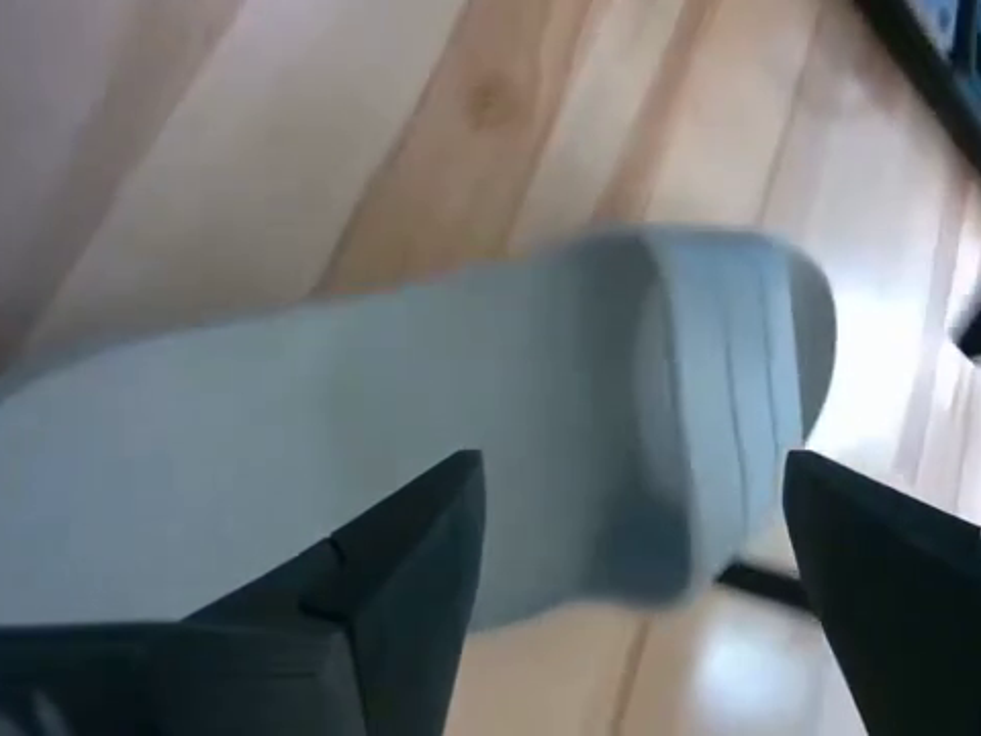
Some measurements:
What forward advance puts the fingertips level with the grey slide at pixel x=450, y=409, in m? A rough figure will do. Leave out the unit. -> 0.07
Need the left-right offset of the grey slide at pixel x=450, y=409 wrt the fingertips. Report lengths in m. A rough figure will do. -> left 0.05
